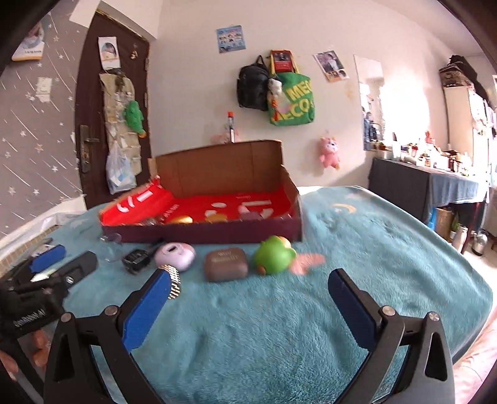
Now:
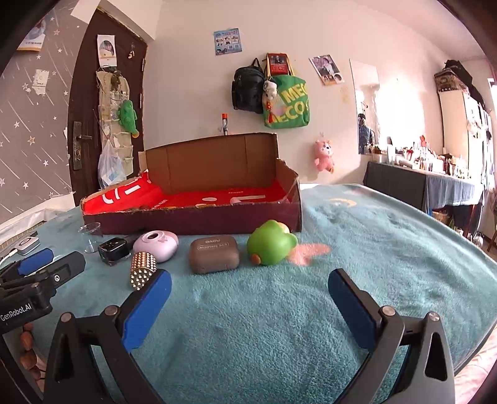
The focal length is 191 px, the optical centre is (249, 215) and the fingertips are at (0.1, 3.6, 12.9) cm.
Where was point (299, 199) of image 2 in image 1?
[300, 213]
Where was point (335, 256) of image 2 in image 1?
[329, 267]
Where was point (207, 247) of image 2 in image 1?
[220, 260]
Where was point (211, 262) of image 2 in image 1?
[224, 273]
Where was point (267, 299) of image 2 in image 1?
[270, 304]
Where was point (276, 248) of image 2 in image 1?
[278, 261]
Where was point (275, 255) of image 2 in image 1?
[277, 267]
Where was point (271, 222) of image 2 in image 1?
[274, 237]
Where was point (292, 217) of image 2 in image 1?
[294, 230]
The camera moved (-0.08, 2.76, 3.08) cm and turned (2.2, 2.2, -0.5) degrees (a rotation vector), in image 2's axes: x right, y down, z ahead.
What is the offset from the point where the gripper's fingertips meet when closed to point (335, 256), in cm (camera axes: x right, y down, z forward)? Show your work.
Match in image 1: (329, 267)
Lens distortion: too large to triangulate
Depth ≈ 17.3 cm
Right of the camera ≈ 8.6 cm
Down from the camera ≈ 4.0 cm
Offset = (right, down, depth) − fingertips = (8.6, 4.0, 17.3) − (0.1, 3.6, 12.9) = (8.5, 0.4, 4.4) cm
Is that point where the fingertips would close? no
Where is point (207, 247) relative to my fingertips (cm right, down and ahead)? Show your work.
Match in image 1: (220, 260)
Lens distortion: small
Without the rotation = (220, 260) rotated by (-2.2, -2.2, 0.5) degrees = (212, 268)
Parallax in y = 268 − 247 = 21 px
Pixels from centre = 268 − 215 = 53 px
Depth = (focal length × move down − pixels from centre × move ahead) / parallax = (191 × 2.76 − 53 × 3.08) / 21 = (527.16 − 163.24) / 21 = 363.92 / 21 = 17.3 cm
Right of the camera = (x − centre x) × depth / focal length = (207 − 249) × 17.3 / 191 = -3.8 cm
Down from the camera = (y − centre y) × depth / focal length = (247 − 215) × 17.3 / 191 = 2.9 cm
Offset = (right, down, depth) − fingertips = (-3.8, 2.9, 17.3) − (0.1, 3.6, 12.9) = (-3.9, -0.7, 4.4) cm
Is that point where the fingertips would close? no
